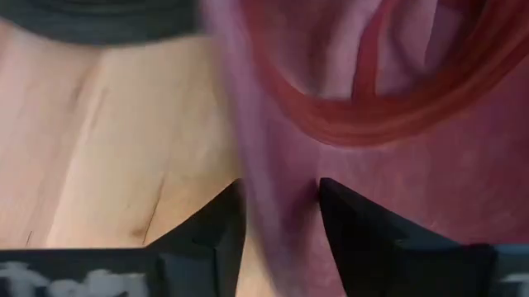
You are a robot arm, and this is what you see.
From the fingertips, how would one move along the gripper's axes to arrive at the dark hat, in centimeters? A rough figure will do. Answer: 10 centimetres left / 7 centimetres up / 5 centimetres forward.
